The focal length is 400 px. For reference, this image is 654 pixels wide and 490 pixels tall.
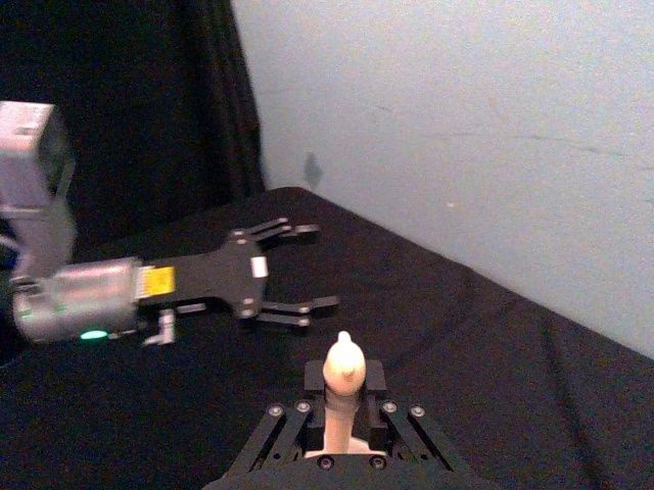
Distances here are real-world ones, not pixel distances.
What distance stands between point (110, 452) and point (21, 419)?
0.110 m

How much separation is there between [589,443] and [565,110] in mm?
275

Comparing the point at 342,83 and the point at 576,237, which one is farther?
the point at 342,83

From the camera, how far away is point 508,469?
0.287 m

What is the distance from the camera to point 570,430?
1.011 ft

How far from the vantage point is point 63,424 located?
1.185ft

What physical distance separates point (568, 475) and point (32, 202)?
0.377 metres

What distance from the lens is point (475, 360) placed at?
14.92 inches

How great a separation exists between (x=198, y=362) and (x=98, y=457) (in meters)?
0.117

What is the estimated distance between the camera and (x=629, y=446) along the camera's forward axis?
0.960 ft

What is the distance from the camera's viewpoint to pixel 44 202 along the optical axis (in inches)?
8.11

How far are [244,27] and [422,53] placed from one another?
0.478 meters

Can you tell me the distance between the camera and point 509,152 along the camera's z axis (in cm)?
41.6

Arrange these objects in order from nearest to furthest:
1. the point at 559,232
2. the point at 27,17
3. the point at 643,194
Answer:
the point at 643,194 < the point at 559,232 < the point at 27,17

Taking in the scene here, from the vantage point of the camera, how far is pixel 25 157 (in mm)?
185

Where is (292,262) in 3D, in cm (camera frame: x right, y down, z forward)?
(-4.6, 2.5, 57.8)

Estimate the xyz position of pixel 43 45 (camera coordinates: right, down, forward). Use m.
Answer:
(-0.487, -0.346, 0.689)

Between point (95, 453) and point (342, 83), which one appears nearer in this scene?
point (95, 453)

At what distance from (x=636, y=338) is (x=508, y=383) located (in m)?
0.137

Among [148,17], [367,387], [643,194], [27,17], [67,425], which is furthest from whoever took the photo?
[148,17]

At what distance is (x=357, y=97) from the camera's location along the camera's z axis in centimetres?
58.6

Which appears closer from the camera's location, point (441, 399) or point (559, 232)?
point (441, 399)

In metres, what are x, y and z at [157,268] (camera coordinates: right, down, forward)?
(-0.129, 0.018, 0.310)
